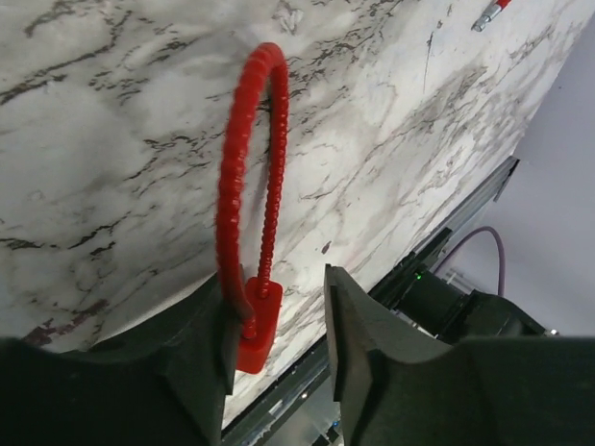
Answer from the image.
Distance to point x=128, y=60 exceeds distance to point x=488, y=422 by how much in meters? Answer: ~0.052 m
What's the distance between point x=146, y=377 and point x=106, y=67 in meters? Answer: ~0.063 m
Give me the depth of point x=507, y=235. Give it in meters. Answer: ~0.673 m
